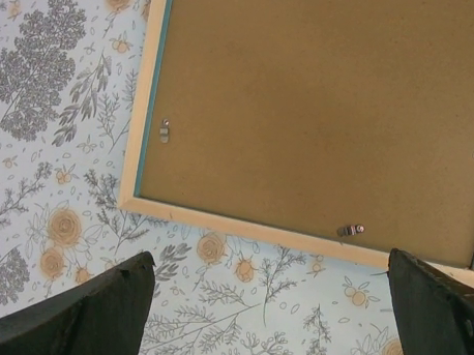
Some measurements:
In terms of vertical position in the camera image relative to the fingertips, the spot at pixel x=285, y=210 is further up.
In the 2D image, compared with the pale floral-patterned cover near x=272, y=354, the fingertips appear higher.
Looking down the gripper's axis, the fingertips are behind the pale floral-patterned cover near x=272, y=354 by 6.1 cm.
